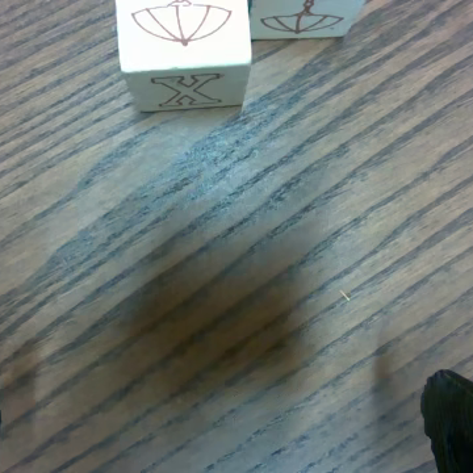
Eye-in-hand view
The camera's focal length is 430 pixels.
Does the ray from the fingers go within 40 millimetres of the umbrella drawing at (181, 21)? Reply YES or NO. NO
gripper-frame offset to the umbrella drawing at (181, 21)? 9 millimetres left / 75 millimetres up / 33 millimetres forward
